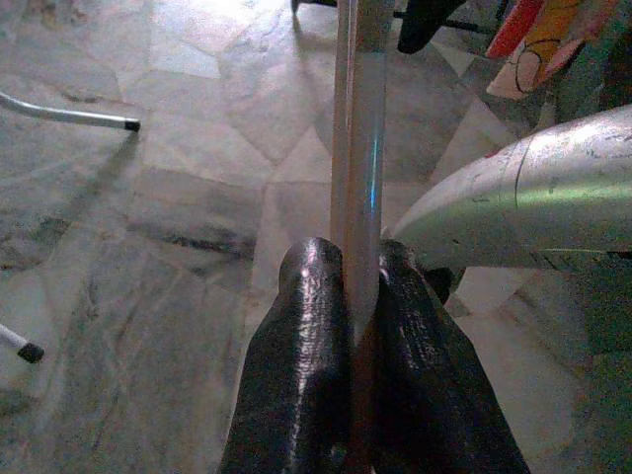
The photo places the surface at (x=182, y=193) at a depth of 84.2 centimeters.
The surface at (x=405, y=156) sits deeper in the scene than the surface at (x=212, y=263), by 15.6 centimeters.
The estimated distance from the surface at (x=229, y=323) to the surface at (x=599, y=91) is 88.6 centimeters.
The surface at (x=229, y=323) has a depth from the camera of 75.3 centimeters.
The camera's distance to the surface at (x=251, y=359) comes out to 6.2 centimeters.
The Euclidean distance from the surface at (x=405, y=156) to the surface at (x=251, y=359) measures 93.7 centimeters.
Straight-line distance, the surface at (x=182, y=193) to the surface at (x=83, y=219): 19.5 centimeters.
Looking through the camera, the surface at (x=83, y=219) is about 79.3 centimeters away.
